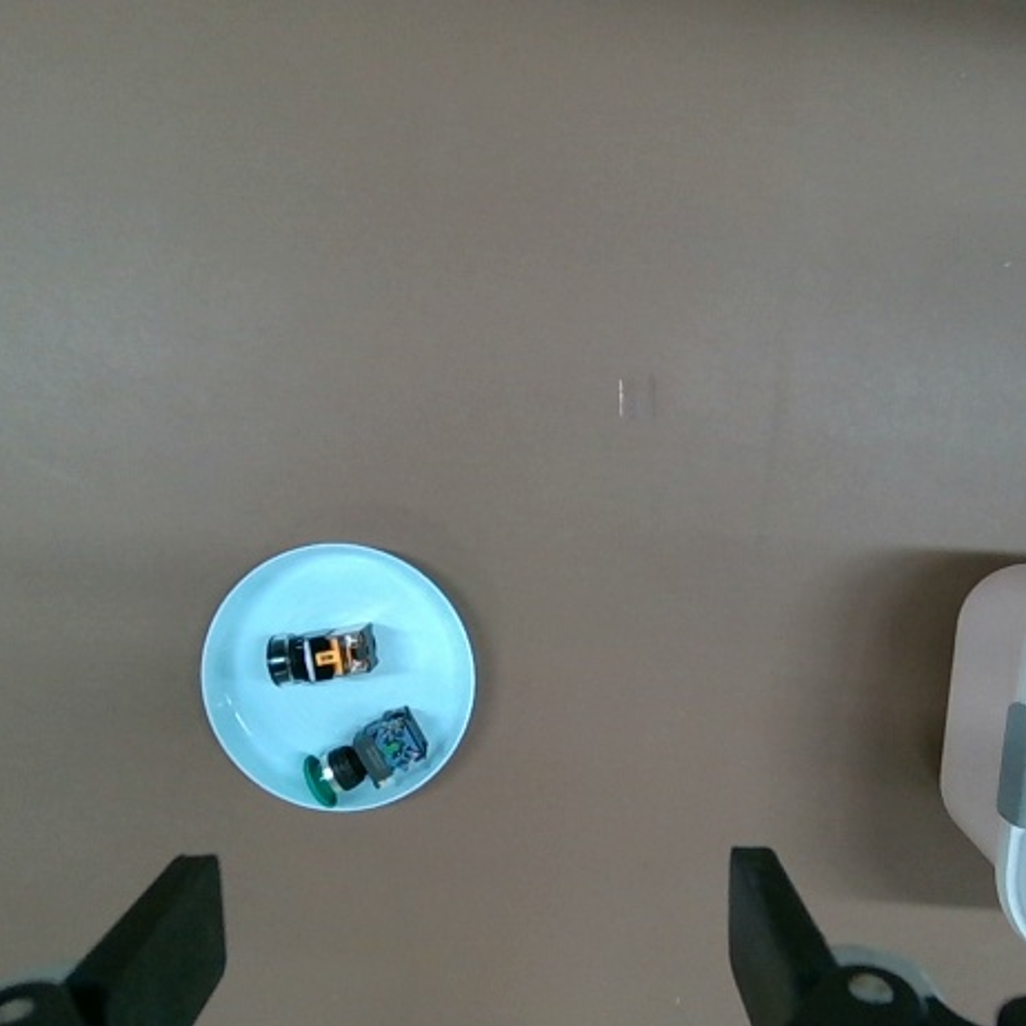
The estimated width of the plate seen at <263, 620> is 19 cm.
The z-distance from the camera to the plate seen at <263, 620> is 60 cm.
The depth of the orange switch seen at <327, 656> is 57 cm.
